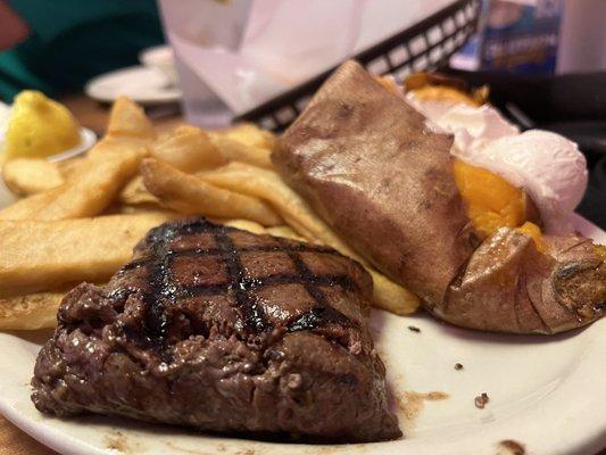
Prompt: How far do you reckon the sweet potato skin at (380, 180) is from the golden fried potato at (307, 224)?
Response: 3.0 cm

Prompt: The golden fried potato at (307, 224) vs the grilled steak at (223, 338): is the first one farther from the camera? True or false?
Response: true

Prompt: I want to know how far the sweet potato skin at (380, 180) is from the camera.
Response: 31.4 cm

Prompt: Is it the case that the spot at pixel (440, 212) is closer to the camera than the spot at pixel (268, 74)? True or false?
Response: true

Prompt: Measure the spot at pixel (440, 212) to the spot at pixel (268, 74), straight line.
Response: 18.4 cm

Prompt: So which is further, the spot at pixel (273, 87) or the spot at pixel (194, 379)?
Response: the spot at pixel (273, 87)

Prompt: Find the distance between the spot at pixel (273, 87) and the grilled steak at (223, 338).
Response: 23.0 cm

